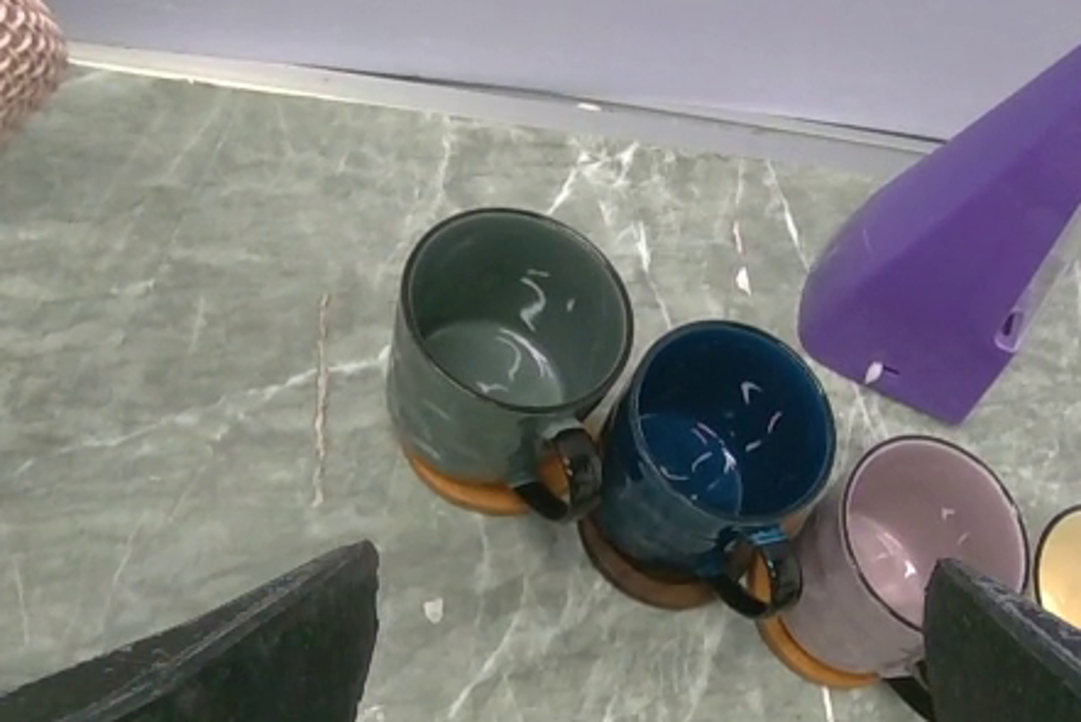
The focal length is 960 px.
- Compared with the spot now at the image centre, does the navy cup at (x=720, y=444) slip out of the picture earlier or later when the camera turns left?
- Earlier
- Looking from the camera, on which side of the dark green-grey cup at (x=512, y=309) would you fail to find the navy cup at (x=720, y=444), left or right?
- Left
